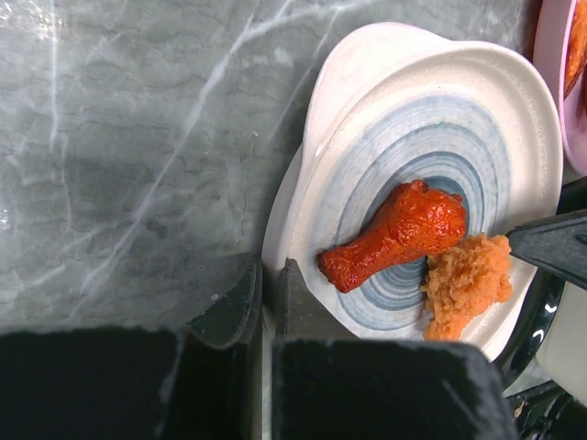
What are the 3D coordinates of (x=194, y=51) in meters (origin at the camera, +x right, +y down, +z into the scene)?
(-0.032, -0.057, 0.119)

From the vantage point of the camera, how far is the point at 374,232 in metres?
0.153

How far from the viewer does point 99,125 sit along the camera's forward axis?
0.110m

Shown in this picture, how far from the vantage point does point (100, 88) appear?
107 mm

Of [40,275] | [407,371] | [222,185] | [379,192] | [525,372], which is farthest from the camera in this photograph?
[525,372]

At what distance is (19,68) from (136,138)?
0.111ft

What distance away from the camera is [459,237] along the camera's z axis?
15.3 centimetres

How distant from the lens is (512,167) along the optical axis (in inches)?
7.95

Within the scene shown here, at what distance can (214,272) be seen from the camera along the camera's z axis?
0.145 m

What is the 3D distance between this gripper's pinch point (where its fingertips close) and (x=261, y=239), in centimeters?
1.3

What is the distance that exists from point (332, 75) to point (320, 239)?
2.57 inches

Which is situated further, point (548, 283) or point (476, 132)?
point (548, 283)

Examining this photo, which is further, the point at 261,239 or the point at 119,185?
the point at 261,239

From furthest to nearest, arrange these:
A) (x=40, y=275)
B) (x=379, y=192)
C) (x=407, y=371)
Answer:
(x=379, y=192)
(x=40, y=275)
(x=407, y=371)

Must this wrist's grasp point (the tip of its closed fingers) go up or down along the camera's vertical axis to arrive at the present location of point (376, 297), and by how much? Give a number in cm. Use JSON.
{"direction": "down", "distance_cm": 2.0}

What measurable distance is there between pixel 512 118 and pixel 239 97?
0.476 feet

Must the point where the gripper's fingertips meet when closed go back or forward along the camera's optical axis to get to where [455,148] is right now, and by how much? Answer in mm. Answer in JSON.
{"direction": "forward", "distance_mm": 29}

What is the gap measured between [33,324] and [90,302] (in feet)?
0.056

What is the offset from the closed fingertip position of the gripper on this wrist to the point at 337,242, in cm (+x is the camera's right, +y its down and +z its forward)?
(2.6, -0.9, 0.9)

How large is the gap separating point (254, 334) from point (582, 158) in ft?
0.991

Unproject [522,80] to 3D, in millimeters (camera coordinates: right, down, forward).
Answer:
(109, -67, 167)

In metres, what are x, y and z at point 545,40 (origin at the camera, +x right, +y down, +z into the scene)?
(0.145, -0.104, 0.204)

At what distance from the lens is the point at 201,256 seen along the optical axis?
5.51 inches

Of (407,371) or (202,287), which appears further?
(202,287)

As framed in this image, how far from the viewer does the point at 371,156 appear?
0.504ft

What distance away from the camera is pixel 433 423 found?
29mm

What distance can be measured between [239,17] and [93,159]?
6.9 cm
